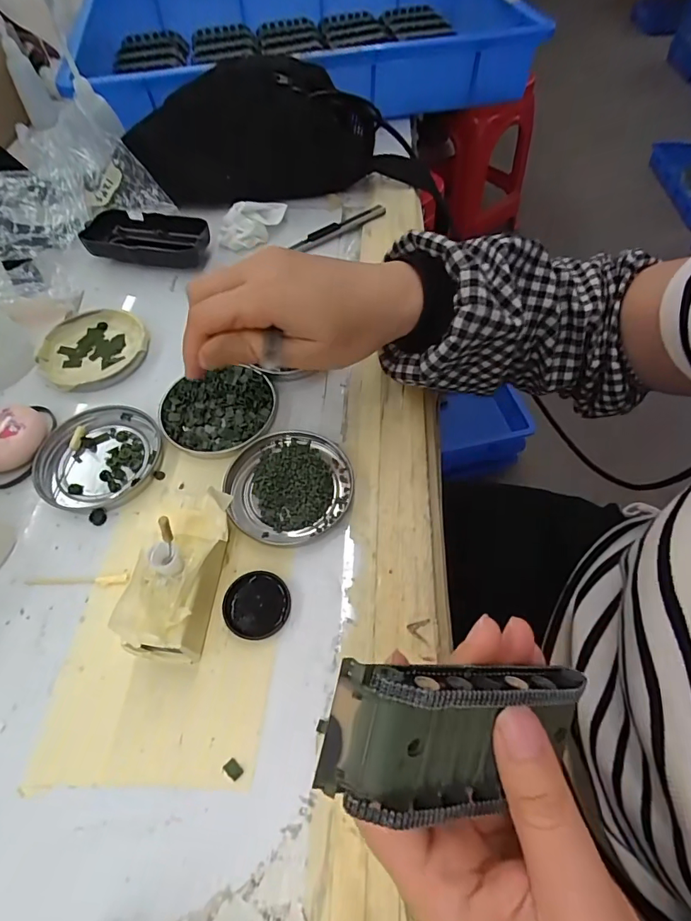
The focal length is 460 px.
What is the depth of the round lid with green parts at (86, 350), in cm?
35.6
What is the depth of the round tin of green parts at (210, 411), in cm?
31.9
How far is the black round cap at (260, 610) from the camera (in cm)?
25.0
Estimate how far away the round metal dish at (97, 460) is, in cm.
30.2
